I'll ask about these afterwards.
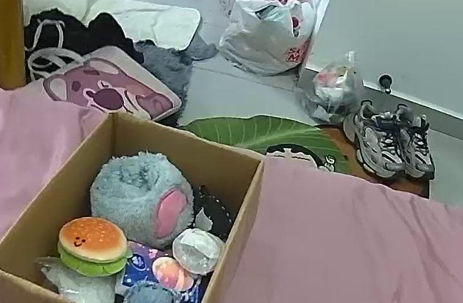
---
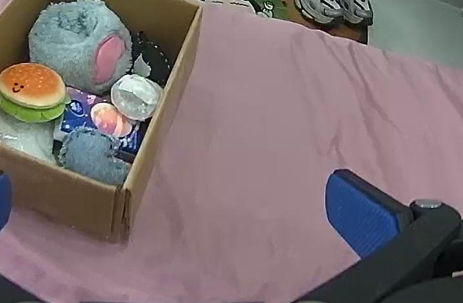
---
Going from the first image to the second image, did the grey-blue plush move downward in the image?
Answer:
no
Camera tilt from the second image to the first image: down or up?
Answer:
up
